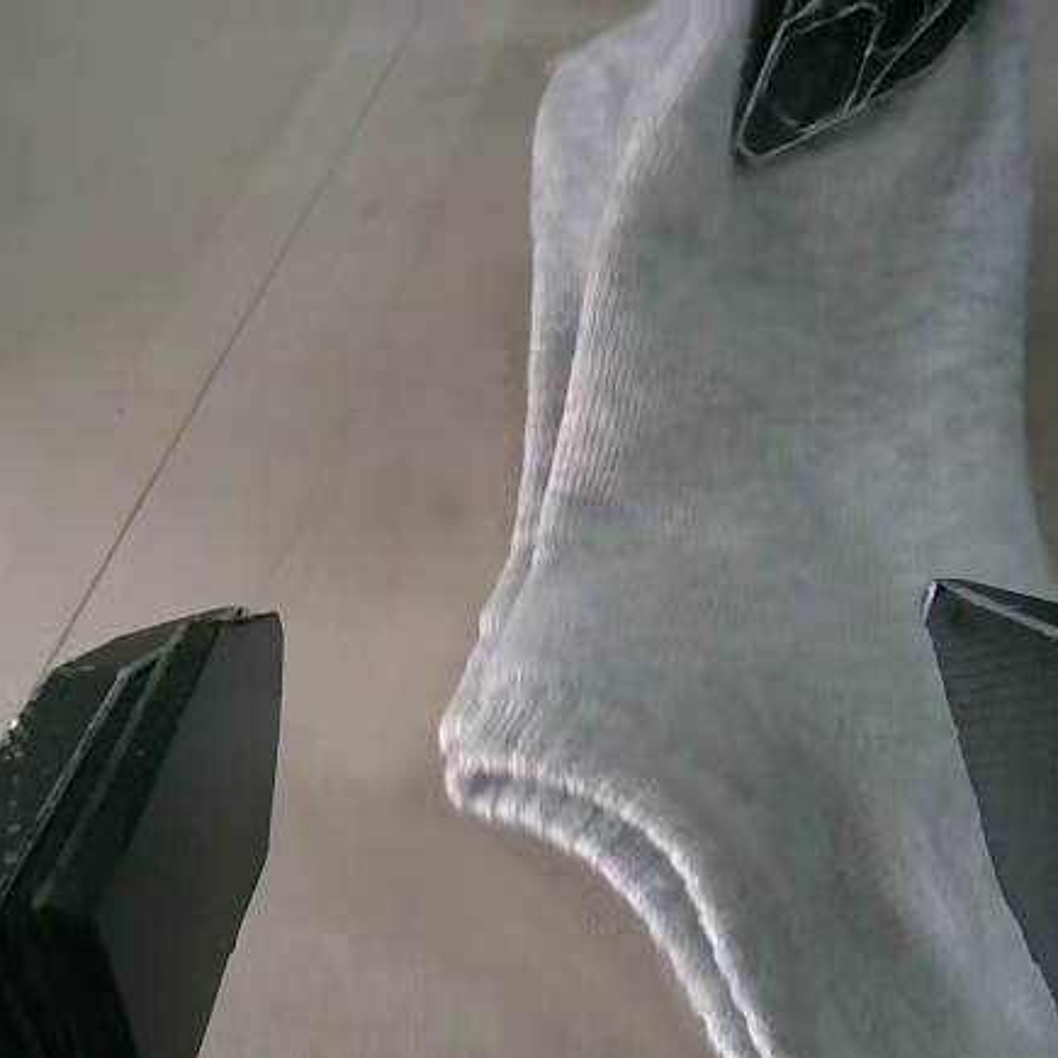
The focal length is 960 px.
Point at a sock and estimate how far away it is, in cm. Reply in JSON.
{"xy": [701, 704], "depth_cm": 11.7}
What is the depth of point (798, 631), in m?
0.121
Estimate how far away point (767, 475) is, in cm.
13.8
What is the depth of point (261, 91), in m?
0.293
